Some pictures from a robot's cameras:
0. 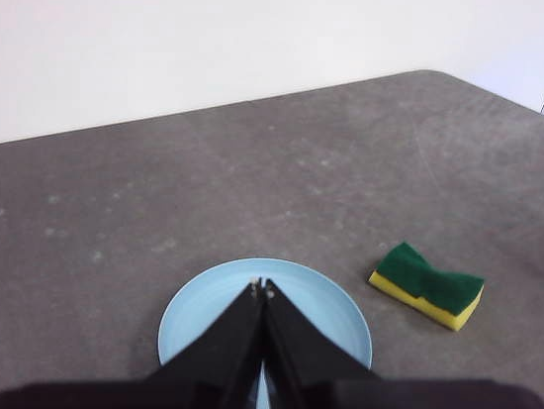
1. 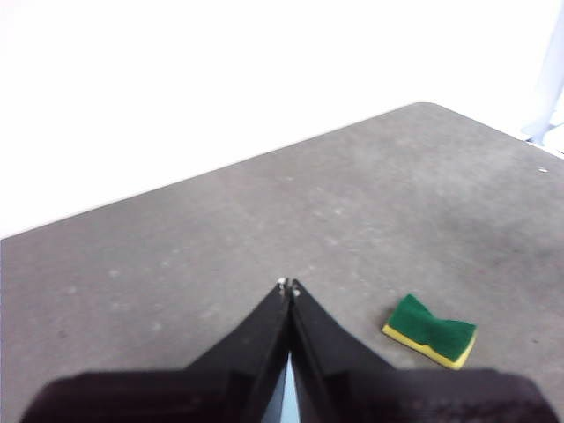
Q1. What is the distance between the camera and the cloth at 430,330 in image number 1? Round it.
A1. 52 centimeters

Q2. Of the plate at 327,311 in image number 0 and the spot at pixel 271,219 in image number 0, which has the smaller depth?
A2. the plate at 327,311 in image number 0

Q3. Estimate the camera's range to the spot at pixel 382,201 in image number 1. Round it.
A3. 80 centimeters

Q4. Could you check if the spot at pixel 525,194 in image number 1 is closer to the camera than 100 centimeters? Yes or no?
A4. yes

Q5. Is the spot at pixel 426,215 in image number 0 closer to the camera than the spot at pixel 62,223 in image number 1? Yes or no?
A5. yes

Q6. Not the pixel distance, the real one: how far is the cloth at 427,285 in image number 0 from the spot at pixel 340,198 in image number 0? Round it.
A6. 22 centimeters

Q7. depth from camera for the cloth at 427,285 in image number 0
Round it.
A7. 48 centimeters

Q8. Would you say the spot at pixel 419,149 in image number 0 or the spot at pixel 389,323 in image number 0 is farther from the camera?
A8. the spot at pixel 419,149 in image number 0

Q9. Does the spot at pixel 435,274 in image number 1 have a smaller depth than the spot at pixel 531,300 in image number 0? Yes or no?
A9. no

